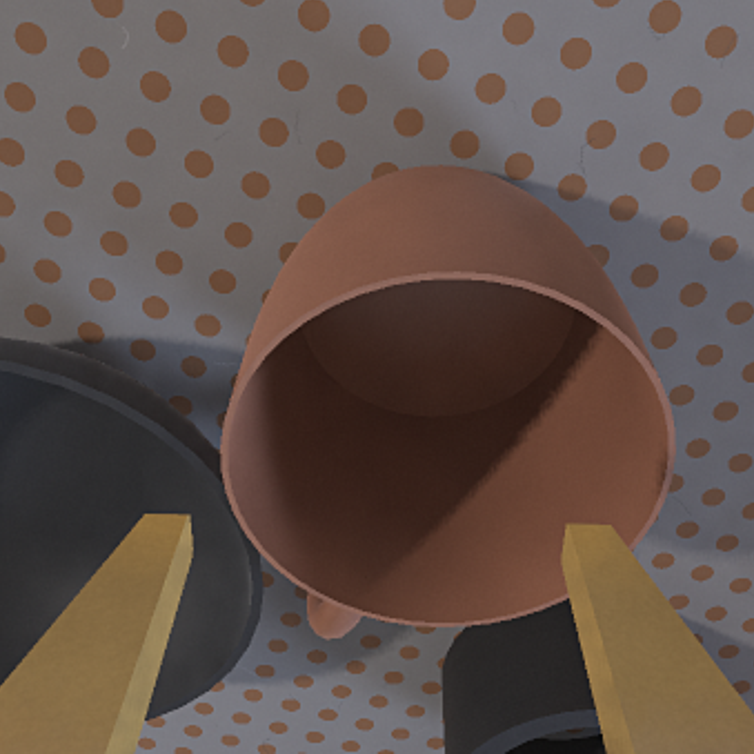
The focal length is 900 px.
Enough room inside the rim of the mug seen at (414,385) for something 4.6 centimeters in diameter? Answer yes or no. Yes
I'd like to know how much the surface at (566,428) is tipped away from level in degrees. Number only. 82
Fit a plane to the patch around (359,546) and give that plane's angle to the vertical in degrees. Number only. 1
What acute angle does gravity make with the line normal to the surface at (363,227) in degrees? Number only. 87
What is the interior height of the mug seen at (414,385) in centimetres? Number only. 7.0
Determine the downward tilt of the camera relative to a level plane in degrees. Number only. 56
